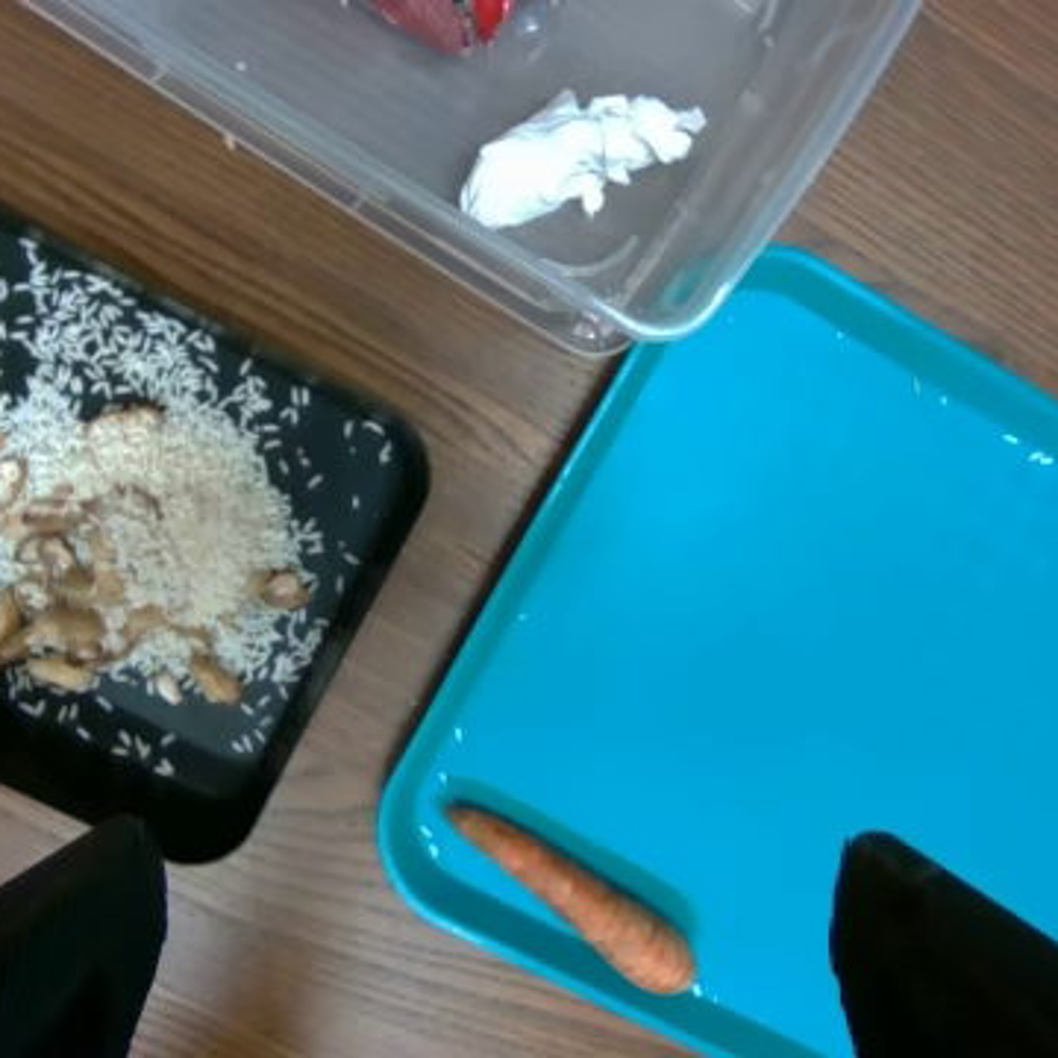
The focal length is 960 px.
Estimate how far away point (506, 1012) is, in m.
0.411
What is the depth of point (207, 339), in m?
0.361
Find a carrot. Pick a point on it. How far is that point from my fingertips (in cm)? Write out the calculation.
Where the fingertips would meet: at (492, 869), depth ≈ 9.5 cm
Carrot: at (621, 927), depth ≈ 38.4 cm
Forward = object depth - fingertip depth = 38.4 - 9.5 = 28.9 cm
Right of the fingertips ≈ 4.9 cm
Down from the fingertips ≈ 12.6 cm
Total distance = sqrt(forward^2 + right^2 + down^2) = sqrt(28.9^2 + 4.9^2 + 12.6^2) = 31.9 cm
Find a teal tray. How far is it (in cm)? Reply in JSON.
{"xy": [874, 612], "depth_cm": 39.2}
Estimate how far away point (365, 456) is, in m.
0.370
